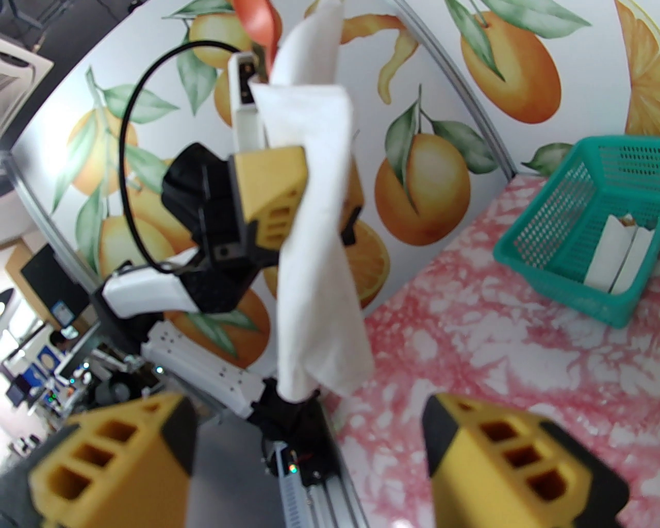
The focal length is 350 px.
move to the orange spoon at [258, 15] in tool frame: 2.9 centimeters to the left; 12.6 centimeters up; 13.0 centimeters forward.
